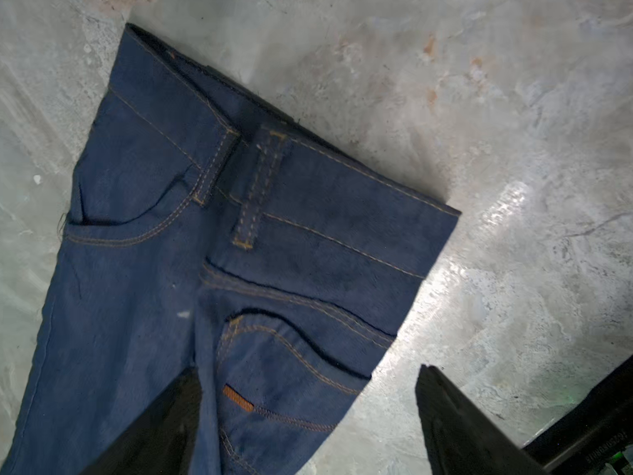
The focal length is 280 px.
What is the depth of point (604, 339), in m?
0.180
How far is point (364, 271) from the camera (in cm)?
18.9
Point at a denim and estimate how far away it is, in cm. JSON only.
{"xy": [305, 238], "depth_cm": 18.9}
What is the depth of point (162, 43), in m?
0.191
